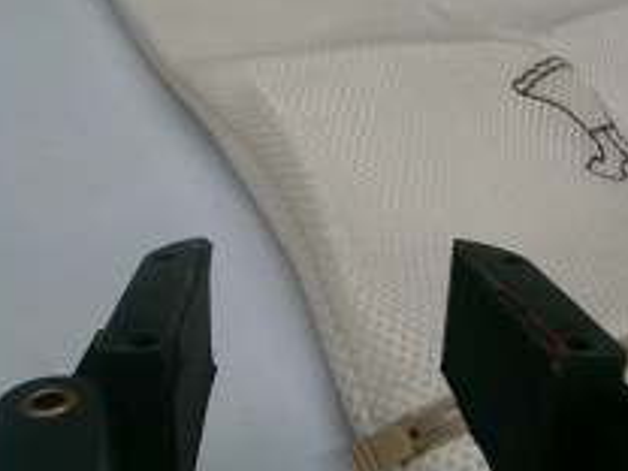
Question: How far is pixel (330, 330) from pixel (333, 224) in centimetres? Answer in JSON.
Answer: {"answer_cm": 3.9}

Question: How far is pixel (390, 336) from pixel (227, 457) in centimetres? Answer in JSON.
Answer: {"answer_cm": 6.2}

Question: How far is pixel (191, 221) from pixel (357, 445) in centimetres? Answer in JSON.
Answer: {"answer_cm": 10.6}

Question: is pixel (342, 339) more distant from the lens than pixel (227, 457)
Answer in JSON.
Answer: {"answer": true}

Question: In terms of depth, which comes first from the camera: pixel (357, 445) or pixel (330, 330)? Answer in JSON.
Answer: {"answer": "pixel (357, 445)"}

